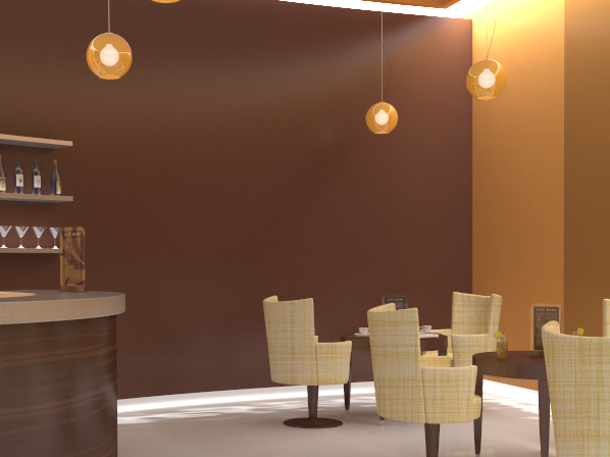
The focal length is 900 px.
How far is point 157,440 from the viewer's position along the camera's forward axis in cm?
643

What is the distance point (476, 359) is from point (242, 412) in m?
2.67

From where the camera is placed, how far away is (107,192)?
775cm

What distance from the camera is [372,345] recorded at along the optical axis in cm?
547

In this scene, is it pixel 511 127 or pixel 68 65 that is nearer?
pixel 68 65

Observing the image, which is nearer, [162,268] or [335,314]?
[162,268]

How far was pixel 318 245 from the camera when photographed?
8.88 m

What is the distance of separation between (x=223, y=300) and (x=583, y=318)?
317 centimetres

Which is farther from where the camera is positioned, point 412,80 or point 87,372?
point 412,80

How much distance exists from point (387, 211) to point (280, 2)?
229cm

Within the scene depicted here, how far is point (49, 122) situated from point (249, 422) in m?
2.96

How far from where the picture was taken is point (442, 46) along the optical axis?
9.50 metres

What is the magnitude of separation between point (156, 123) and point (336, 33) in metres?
2.13

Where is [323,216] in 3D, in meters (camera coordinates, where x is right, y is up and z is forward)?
(0.18, 0.11, 8.91)

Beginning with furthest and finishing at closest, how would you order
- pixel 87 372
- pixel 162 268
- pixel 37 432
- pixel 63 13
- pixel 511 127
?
pixel 511 127 > pixel 162 268 > pixel 63 13 > pixel 87 372 > pixel 37 432

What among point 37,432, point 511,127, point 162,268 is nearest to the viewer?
point 37,432

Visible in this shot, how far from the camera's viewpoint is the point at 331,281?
892cm

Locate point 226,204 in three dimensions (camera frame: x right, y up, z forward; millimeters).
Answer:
(-729, 222, 8435)

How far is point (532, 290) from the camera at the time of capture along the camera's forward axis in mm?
8530

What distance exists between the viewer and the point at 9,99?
7.16 metres

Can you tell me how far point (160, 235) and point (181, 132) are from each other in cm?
96

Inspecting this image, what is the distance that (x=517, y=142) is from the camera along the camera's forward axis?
28.9 feet

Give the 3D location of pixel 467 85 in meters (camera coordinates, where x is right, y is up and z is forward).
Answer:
(1.20, 1.06, 6.88)
